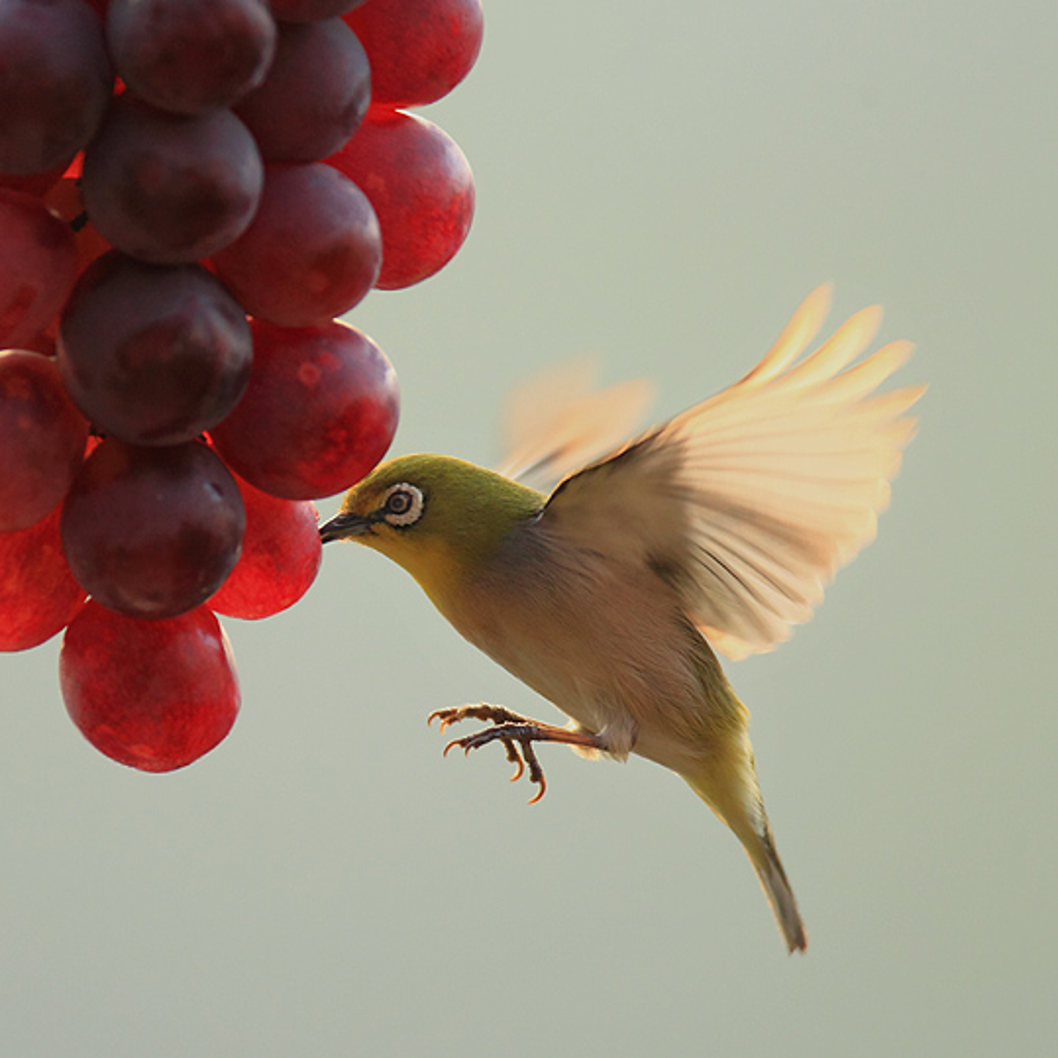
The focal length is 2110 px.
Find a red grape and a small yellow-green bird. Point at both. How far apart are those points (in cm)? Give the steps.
Red grape: pixel (154, 350), depth ≈ 21.7 cm
Small yellow-green bird: pixel (656, 556), depth ≈ 33.5 cm
Difference across the image ≈ 7.0 cm
Depth difference = 33.5 - 21.7 = 11.8 cm
Straight-line distance = sqrt(difference across the image^2 + depth difference^2) = sqrt(7.0^2 + 11.8^2) = 13.7 cm
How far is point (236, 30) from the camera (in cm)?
21.1
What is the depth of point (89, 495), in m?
0.228
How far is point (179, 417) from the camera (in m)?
0.219
